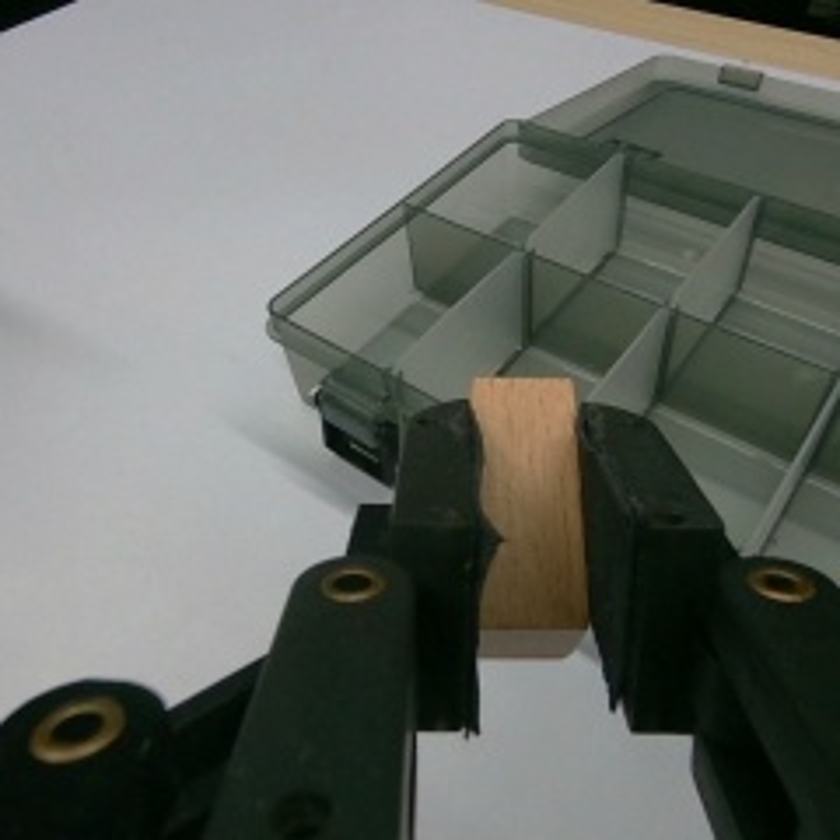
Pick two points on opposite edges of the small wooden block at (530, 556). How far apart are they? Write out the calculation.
True size: about 3.6 cm
Edges: (524, 381), (535, 657)
Apparent size = sqrt((535 - 524)^2 + (657 - 381)^2) = 276 px
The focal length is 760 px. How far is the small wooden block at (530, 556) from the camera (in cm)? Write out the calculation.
Distance = focal length * true size / apparent size = 760 * 3.6 / 276 = 9.9 cm
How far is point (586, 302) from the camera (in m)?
0.228
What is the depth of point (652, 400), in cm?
23.7
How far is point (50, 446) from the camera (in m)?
0.246
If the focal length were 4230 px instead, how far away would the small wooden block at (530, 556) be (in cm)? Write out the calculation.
Distance = focal length * true size / apparent size = 4230 * 3.6 / 276 = 55.2 cm
